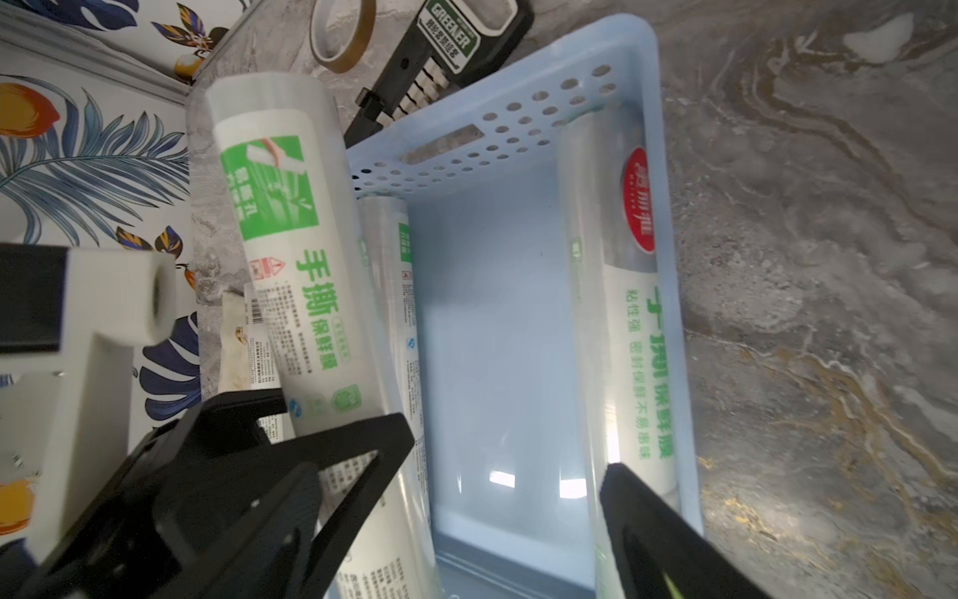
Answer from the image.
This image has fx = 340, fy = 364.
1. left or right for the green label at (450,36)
Confirmed: left.
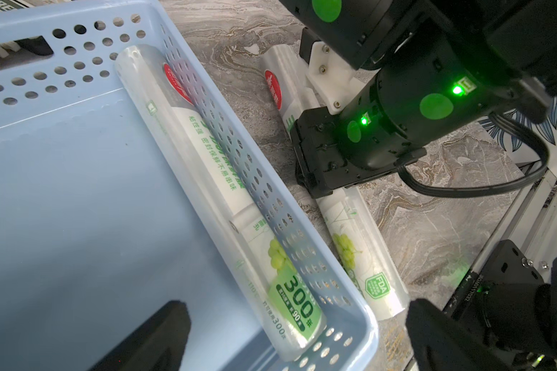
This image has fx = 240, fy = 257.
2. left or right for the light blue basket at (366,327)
Confirmed: right.
